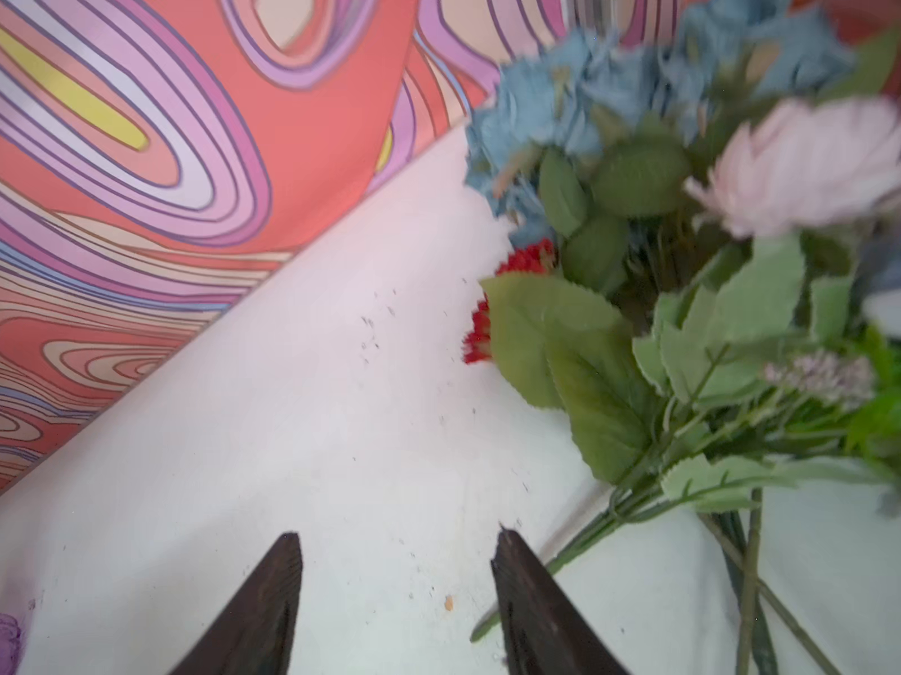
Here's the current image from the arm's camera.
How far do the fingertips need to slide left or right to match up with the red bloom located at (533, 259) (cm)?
It comes to 8.6 cm to the right.
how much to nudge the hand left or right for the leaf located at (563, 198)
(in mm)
Roughly 101 mm to the right.
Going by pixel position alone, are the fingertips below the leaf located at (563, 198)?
Yes.
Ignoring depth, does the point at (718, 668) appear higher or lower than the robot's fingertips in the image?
The point at (718, 668) is lower in the image.
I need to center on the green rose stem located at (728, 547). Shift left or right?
Right, no doubt.
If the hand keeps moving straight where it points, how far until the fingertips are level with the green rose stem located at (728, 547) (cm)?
5.3 cm along the approach axis.
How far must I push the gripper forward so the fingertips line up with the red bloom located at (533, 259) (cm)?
Something like 16.4 cm.
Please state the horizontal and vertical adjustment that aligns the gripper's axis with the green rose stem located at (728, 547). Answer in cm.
You'd move 15.8 cm to the right and 7.5 cm down.
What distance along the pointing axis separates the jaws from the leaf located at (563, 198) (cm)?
Looks like 17.1 cm.
